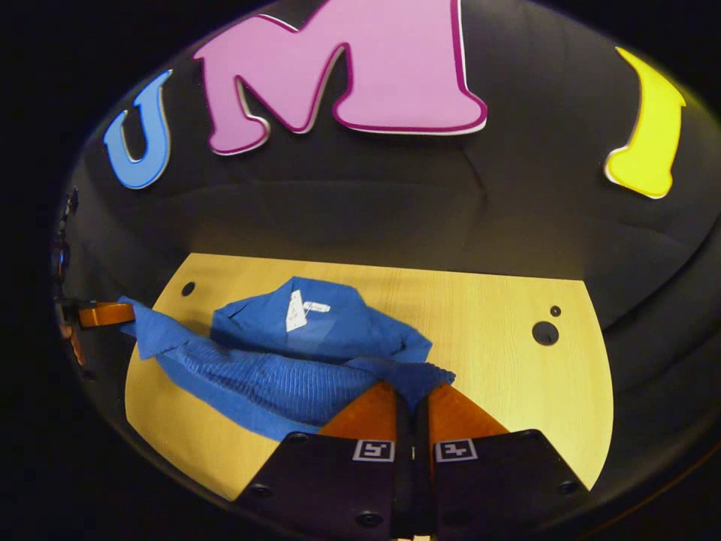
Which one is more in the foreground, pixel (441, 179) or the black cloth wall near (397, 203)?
pixel (441, 179)

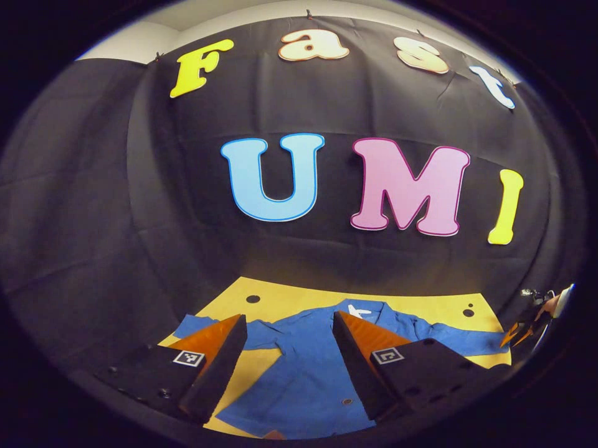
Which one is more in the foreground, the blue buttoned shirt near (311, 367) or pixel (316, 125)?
blue buttoned shirt near (311, 367)

